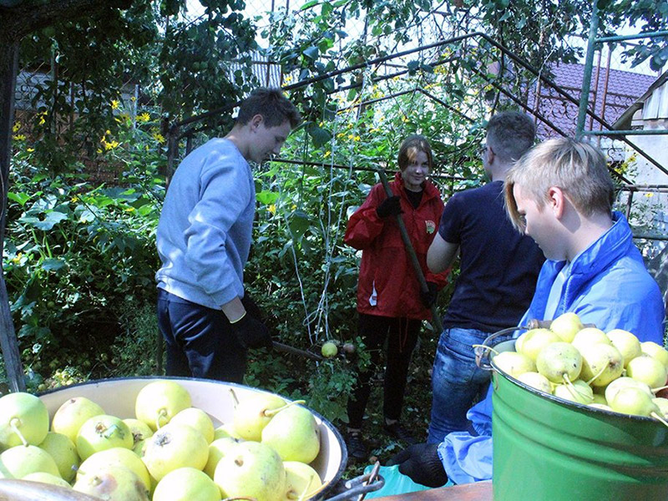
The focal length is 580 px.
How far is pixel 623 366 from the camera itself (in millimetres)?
961

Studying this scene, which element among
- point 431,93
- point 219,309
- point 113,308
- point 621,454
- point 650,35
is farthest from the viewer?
point 431,93

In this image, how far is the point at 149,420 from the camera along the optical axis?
100 centimetres

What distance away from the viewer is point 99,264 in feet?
12.6

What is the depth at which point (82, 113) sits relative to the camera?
3.35 m

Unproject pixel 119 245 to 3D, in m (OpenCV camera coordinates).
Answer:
(-1.30, -0.03, 3.55)

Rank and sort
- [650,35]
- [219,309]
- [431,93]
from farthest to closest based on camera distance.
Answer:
[431,93] > [650,35] > [219,309]

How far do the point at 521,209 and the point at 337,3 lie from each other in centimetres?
205

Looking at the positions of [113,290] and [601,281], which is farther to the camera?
[113,290]

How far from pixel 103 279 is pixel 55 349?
1.75 ft

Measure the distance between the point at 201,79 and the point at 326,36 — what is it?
0.70m

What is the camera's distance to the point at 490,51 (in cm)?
424

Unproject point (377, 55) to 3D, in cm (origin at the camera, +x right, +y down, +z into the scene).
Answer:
(27, -123, 367)

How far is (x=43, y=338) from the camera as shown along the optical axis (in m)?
3.46

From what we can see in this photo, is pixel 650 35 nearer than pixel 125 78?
Yes

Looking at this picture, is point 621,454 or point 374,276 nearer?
point 621,454

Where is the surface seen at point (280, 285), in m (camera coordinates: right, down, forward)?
(-0.36, 0.24, 4.00)

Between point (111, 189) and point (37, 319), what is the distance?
38.5 inches

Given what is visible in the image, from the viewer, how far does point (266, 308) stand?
3.94 metres

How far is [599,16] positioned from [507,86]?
115 cm

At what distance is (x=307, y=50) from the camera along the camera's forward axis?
2.99m

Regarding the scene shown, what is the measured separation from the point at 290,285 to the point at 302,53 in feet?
5.35

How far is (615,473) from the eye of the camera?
0.88m
